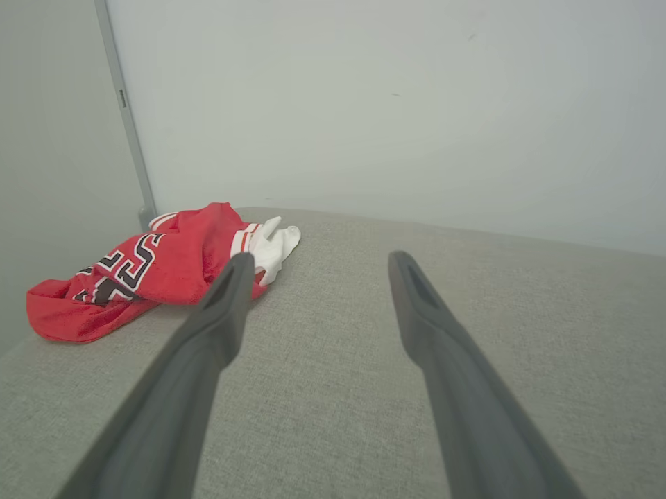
- the point at (111, 25) compared to the point at (380, 407), nearer: The point at (380, 407)
- camera-to-point at (87, 139) distance: 69 centimeters
- measured depth of the point at (21, 376): 27 centimeters
